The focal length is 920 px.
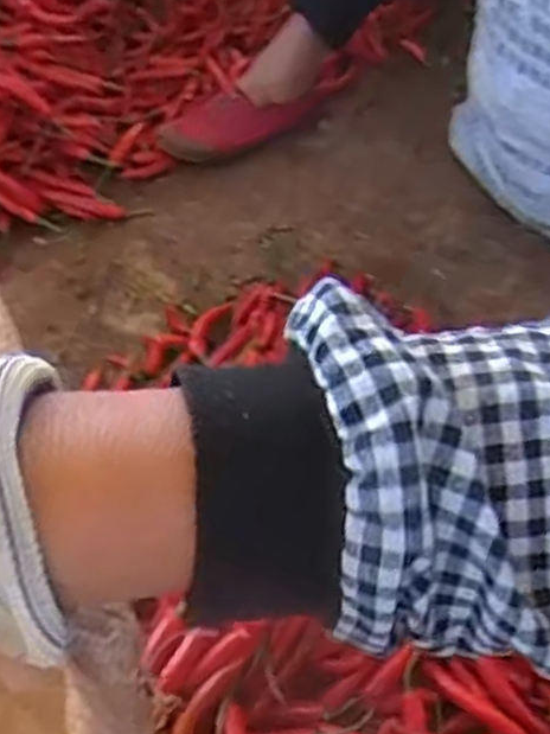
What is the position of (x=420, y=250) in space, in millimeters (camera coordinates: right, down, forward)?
(181, -142, 1144)

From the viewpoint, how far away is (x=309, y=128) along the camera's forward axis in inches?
54.08

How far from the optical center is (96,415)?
21.1cm

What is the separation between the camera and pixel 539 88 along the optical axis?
0.933 meters

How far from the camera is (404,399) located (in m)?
0.202

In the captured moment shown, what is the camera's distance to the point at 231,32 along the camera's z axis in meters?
1.500

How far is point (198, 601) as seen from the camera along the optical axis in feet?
0.748

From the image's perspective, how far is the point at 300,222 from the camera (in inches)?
48.88

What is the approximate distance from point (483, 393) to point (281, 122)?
1.185 m

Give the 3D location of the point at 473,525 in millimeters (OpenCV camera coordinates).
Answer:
(46, 37, 207)

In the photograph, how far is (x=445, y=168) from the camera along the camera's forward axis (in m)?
1.246

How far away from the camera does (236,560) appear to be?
0.233 metres

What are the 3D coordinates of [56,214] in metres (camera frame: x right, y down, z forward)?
(-0.284, -0.198, 1.269)

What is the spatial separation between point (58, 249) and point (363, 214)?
0.402 meters

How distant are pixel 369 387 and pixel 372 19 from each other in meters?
1.341
